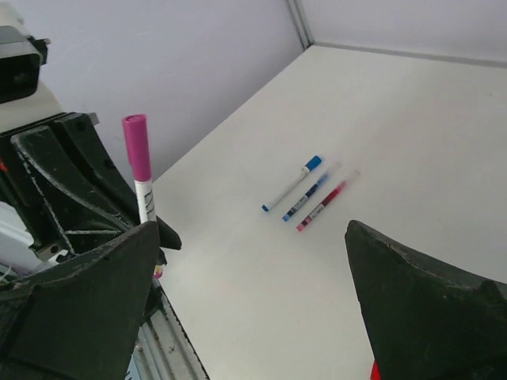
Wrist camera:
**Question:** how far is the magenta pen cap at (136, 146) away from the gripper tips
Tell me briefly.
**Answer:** From the end effector fingertips to the magenta pen cap at (136, 146) it is 7.9 cm.

